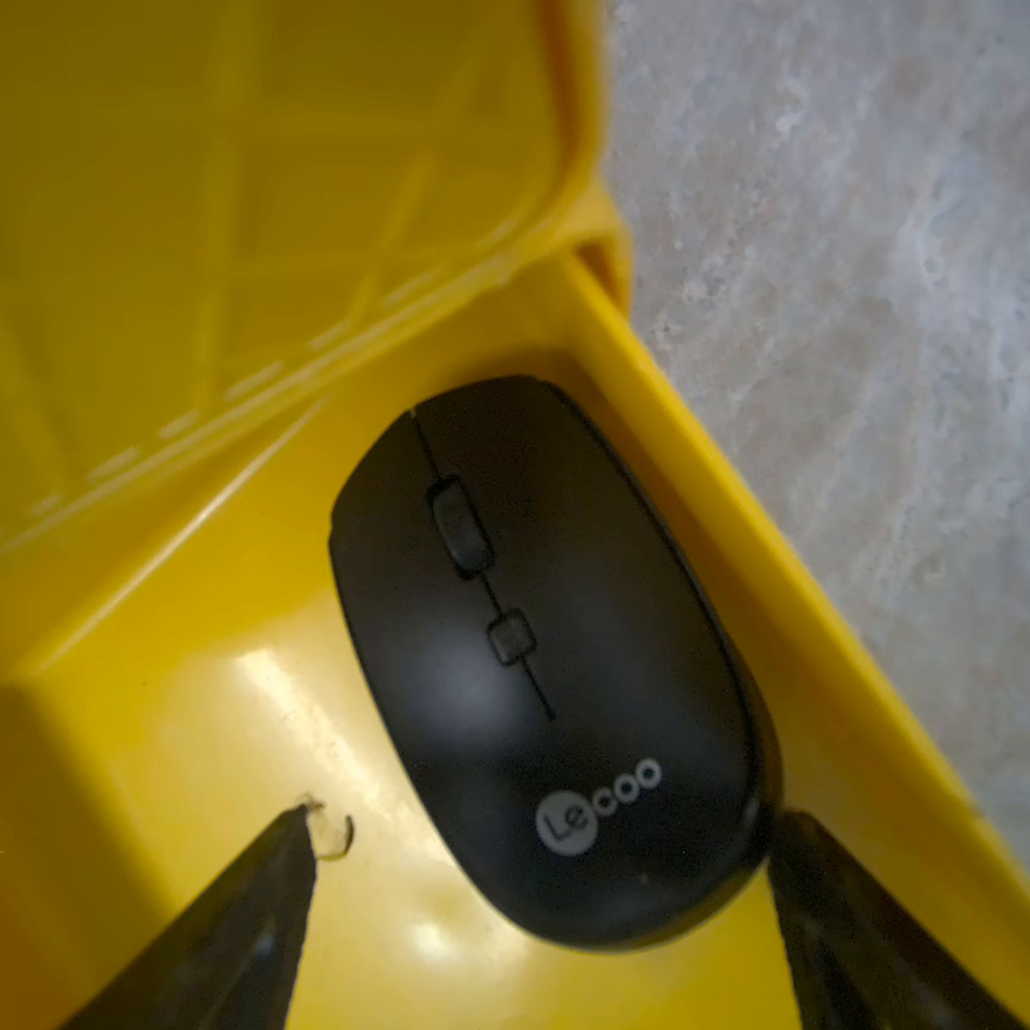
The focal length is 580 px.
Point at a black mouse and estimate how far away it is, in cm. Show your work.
Pixel: (565, 692)
Endpoints: (398, 752), (698, 585)
Apparent size = √((698 − 398)² + (752 − 585)²) = 343 px
Real size ≈ 5.8 cm
Distance = focal length × real size ÷ apparent size = 580 × 5.8 ÷ 343 = 9.8 cm
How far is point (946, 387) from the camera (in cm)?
11.2
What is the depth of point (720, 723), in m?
0.091
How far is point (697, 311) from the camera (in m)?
0.119
